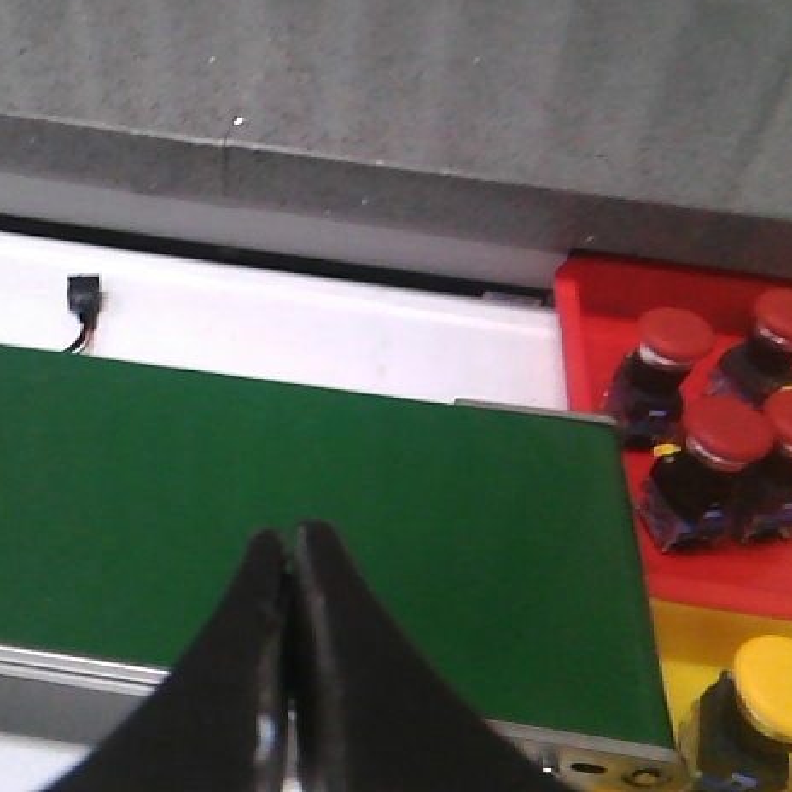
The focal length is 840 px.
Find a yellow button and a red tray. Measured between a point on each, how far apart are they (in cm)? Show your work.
Yellow button: pixel (789, 685), depth ≈ 29.0 cm
Red tray: pixel (784, 579), depth ≈ 40.8 cm
Difference in the image plane ≈ 6.7 cm
Depth difference = 40.8 - 29.0 = 11.8 cm
Distance = √(difference in the image plane² + depth difference²) = √(6.7² + 11.8²) = 13.6 cm
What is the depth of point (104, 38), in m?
0.60
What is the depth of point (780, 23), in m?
0.67
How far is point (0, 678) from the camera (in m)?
0.31
